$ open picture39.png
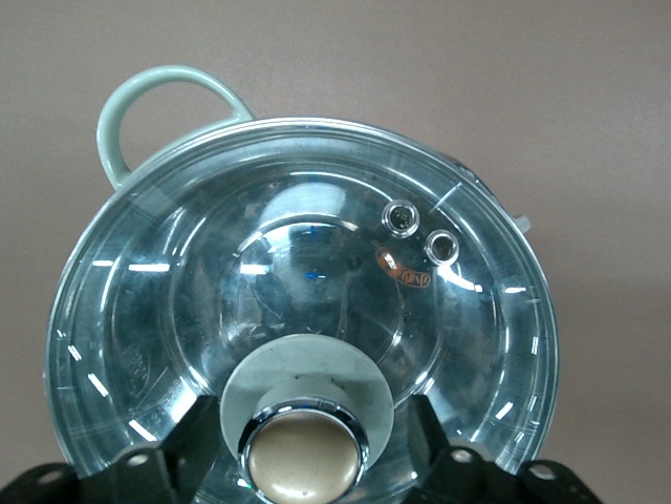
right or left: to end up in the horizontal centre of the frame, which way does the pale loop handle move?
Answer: right
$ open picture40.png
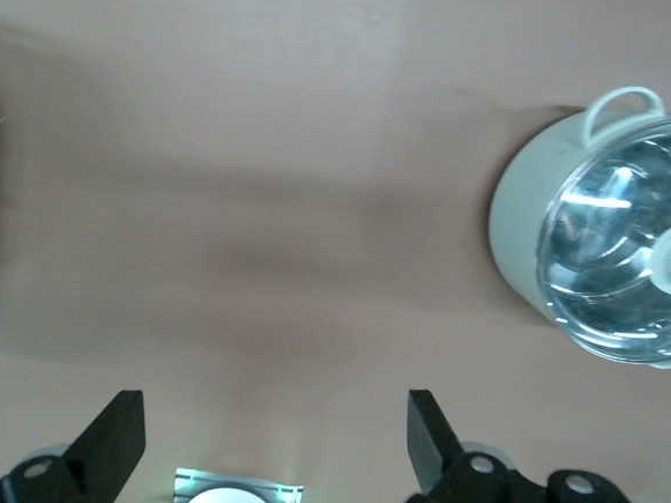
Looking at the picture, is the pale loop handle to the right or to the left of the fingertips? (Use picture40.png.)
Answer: right
